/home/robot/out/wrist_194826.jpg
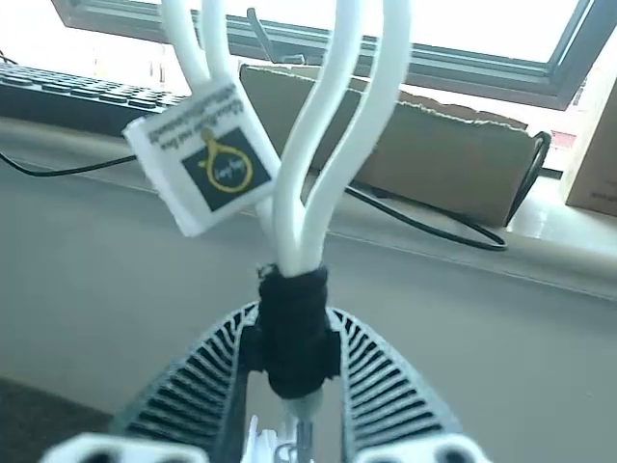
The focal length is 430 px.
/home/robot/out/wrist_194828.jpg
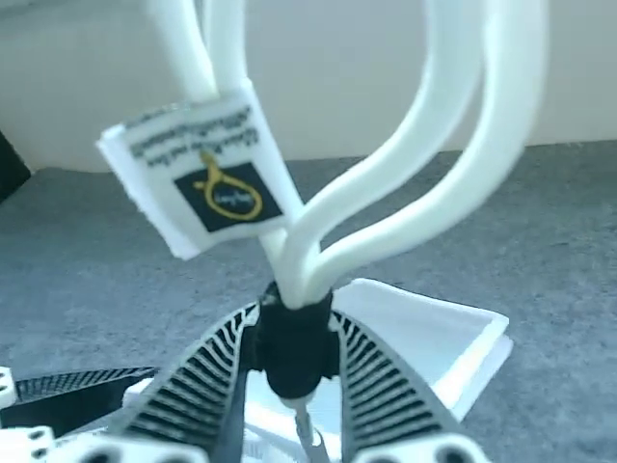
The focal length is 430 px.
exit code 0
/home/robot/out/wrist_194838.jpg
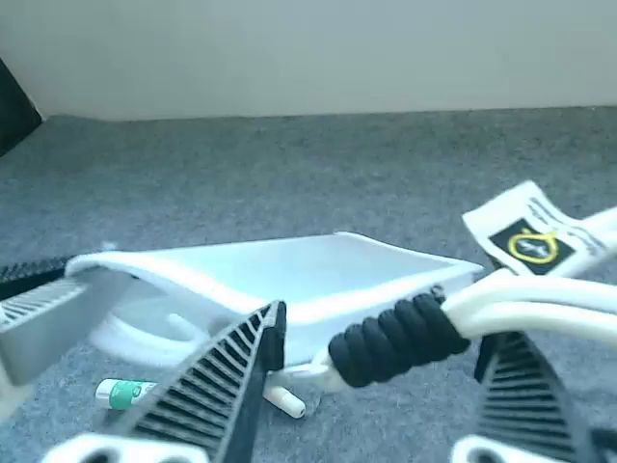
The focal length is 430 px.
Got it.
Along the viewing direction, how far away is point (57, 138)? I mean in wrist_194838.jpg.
The distance from the camera to point (57, 138) is 66.9cm.

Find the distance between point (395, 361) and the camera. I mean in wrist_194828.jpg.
Point (395, 361) is at a depth of 10.0cm.

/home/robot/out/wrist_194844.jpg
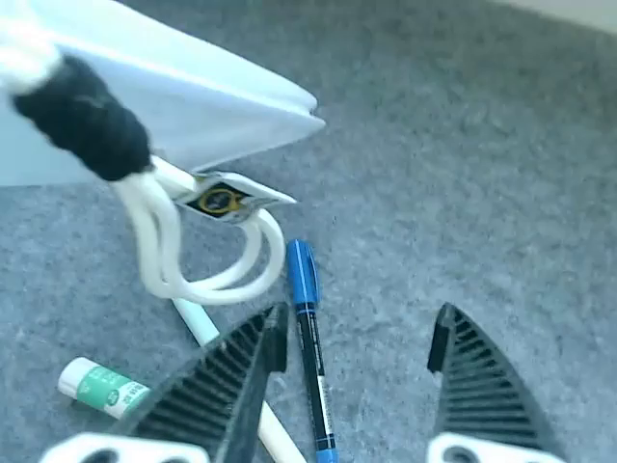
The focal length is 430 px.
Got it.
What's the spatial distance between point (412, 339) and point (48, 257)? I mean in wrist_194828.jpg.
Taking depth into account, point (412, 339) and point (48, 257) are 45.1cm apart.

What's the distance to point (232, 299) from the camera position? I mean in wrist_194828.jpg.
Along the camera's viewing axis, point (232, 299) is 40.3cm out.

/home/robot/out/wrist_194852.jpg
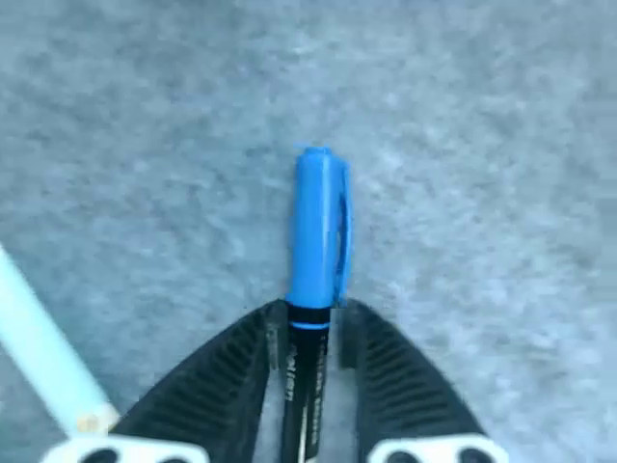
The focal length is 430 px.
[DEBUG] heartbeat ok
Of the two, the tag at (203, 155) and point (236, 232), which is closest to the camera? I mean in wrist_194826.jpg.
Of the tag at (203, 155) and point (236, 232), the one in front from the camera's view is the tag at (203, 155).

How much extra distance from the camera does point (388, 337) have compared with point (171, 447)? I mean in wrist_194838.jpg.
Point (388, 337) sits deeper in the scene than point (171, 447), by 4.0cm.

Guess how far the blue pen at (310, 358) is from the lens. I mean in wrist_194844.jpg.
The depth at the blue pen at (310, 358) is 24.3cm.

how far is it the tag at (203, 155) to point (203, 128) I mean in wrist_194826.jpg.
The estimated distance from point (203, 128) to the tag at (203, 155) is 0.6cm.

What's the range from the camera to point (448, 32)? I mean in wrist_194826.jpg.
The image puts point (448, 32) at a depth of 59.5cm.

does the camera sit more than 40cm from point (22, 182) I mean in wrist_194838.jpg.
Yes

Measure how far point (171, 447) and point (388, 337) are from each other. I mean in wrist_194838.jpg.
The direct distance between point (171, 447) and point (388, 337) works out to 6.0cm.

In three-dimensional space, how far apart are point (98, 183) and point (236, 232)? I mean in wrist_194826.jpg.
The 3D distance between point (98, 183) and point (236, 232) comes to 11.4cm.

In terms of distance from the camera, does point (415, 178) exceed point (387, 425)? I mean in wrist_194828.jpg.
Yes

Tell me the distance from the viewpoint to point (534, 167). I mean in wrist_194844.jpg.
The camera is separated from point (534, 167) by 30.7cm.

